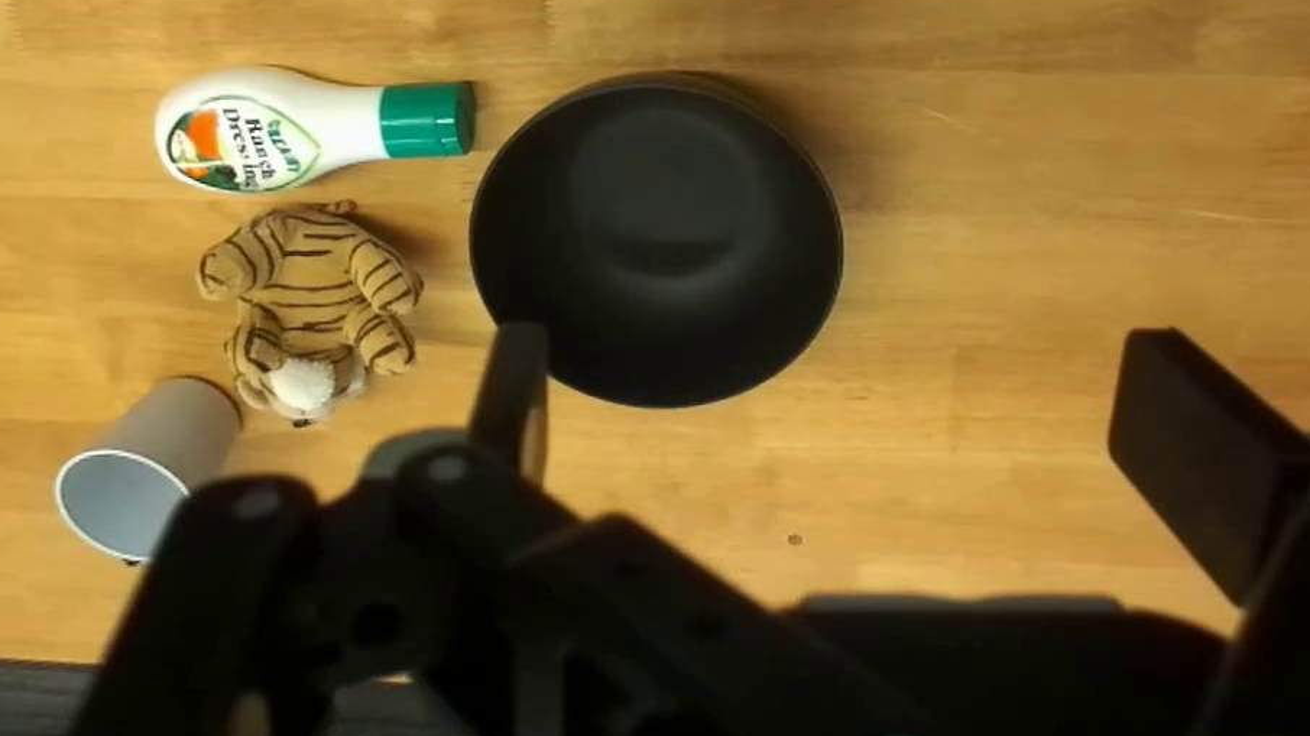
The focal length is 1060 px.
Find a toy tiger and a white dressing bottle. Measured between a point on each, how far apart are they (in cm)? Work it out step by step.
Toy tiger: pixel (313, 281), depth ≈ 52.2 cm
White dressing bottle: pixel (320, 125), depth ≈ 49.6 cm
Gap in the image plane ≈ 7.5 cm
Depth gap = 52.2 - 49.6 = 2.6 cm
Straight-line distance = sqrt(gap in the image plane^2 + depth gap^2) = sqrt(7.5^2 + 2.6^2) = 7.9 cm
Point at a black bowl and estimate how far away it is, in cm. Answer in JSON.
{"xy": [655, 230], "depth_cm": 54.1}
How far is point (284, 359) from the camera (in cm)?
51.8
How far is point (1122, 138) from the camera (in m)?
0.50
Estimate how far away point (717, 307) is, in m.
0.55
